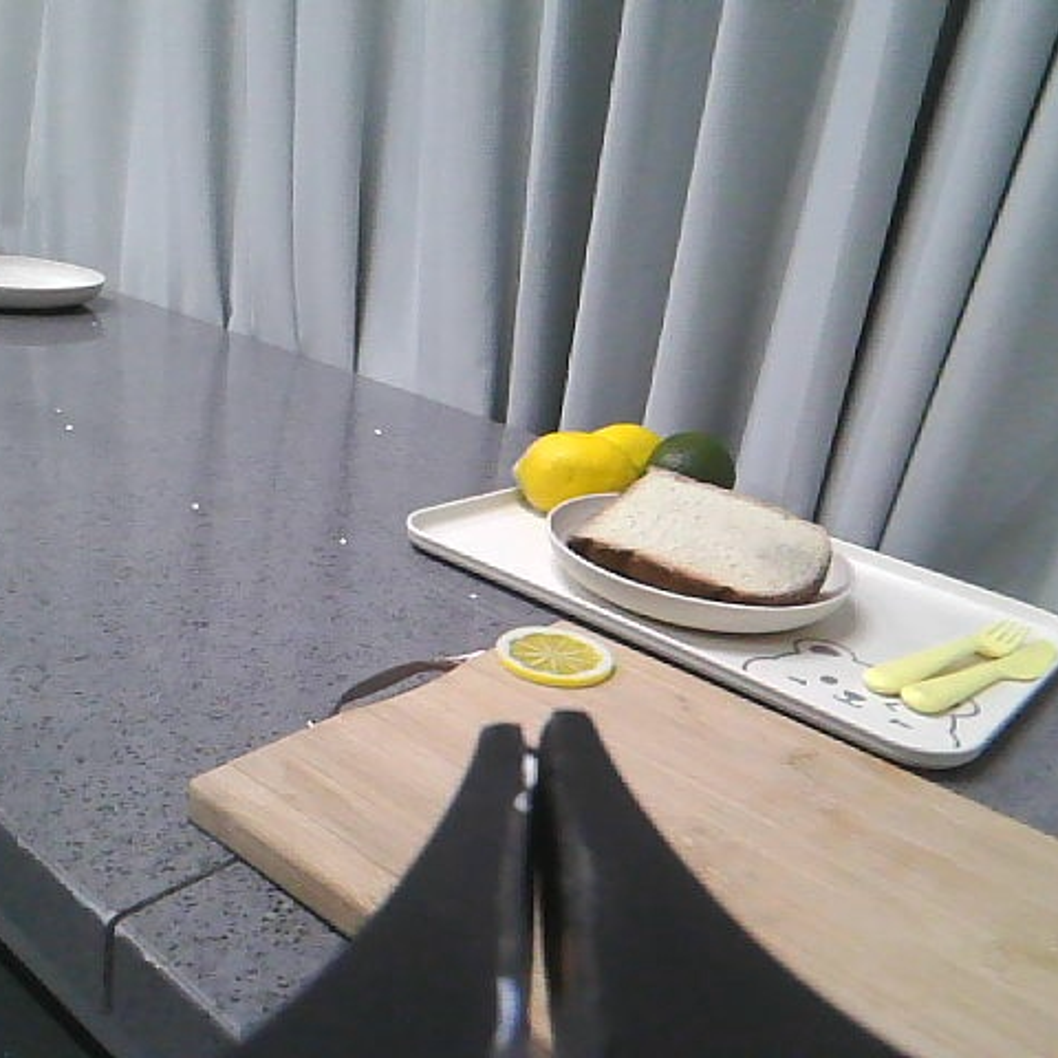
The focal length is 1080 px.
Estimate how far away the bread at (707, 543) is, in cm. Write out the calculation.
Physical size ≈ 13.7 cm
Edge pixels: (602, 510), (822, 579)
Size in the image = √((822 − 602)² + (579 − 510)²) = 231 px
Depth = focal length × physical size / size in the image = 1080 × 13.7 / 231 = 64.1 cm
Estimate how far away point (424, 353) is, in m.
1.114
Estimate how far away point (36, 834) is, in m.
0.387
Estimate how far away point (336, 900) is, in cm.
35.8
